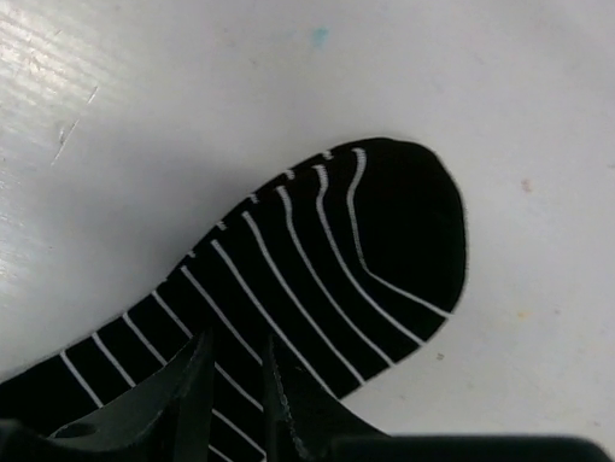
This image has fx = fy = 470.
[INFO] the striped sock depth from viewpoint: 6.2in
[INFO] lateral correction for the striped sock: right by 1.3in
